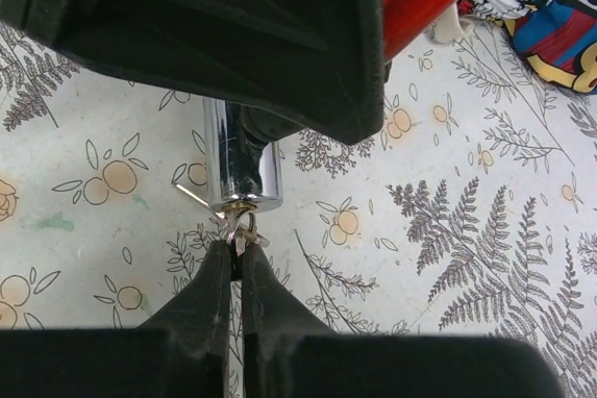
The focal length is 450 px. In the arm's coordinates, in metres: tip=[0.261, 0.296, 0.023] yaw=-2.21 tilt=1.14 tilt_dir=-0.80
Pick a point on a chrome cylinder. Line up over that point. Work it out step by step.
Chrome cylinder: pixel (244, 177)
Going straight down, the gripper lands at: (220, 260)
Gap right in the picture: about -0.005 m (measured in the arm's xy plane; from this camera angle, the point appears right of the landing spot)
Gap up in the picture: about 0.020 m
Picture right, in the arm's axes = (cos(yaw), sin(yaw)) = (cos(-2.21), sin(-2.21)) = (-0.597, -0.803)
Picture up, in the arm's axes = (-sin(yaw), cos(yaw)) = (0.803, -0.597)
Move = gap right * picture right + gap up * picture up = -0.005 * (-0.597, -0.803) + 0.020 * (0.803, -0.597) = (0.019, -0.008) m
Target = tip + move = (0.261, 0.296) + (0.019, -0.008) = (0.280, 0.288) m
Distance to move = sqrt(0.019^2 + (-0.008)^2) = 0.021 m
Lined up before moving (within 0.02 m)? 0.021 >= 0.02, so no
